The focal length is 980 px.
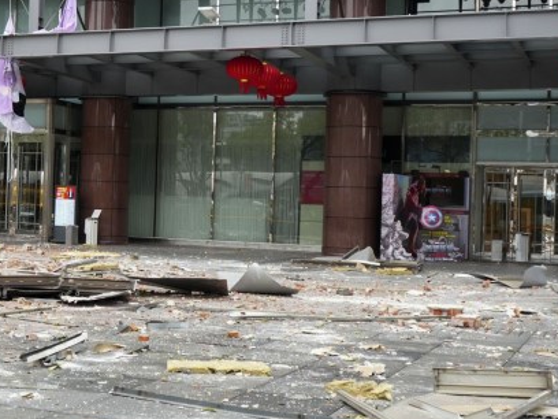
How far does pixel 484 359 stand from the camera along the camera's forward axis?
10643 mm

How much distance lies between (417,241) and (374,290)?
31.6ft

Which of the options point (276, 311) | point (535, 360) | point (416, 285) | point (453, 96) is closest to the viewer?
point (535, 360)

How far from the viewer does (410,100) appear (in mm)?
27664

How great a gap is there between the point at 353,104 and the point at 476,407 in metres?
19.4

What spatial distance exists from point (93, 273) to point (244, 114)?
1273 centimetres

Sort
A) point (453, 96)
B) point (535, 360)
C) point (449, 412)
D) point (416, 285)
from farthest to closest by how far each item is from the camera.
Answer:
point (453, 96) → point (416, 285) → point (535, 360) → point (449, 412)

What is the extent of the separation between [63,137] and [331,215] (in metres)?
8.60

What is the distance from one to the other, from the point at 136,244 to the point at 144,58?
647cm

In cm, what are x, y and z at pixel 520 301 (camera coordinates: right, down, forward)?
(392, 152, 1687)

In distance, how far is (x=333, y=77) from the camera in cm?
2653

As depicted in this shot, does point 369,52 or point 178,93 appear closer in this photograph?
point 369,52

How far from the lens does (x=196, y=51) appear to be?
23.8 meters

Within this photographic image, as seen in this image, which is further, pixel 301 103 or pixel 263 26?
pixel 301 103

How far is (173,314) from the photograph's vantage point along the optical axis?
1343 centimetres

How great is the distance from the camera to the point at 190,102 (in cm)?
2978

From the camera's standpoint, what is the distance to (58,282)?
569 inches

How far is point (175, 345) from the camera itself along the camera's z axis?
10.7 meters

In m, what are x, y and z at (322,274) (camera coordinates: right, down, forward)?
(0.89, 1.39, 21.30)

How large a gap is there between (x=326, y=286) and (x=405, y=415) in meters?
11.0

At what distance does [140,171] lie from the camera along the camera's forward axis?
1195 inches

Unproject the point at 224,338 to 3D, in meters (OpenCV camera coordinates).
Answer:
(-0.63, 1.49, 11.32)
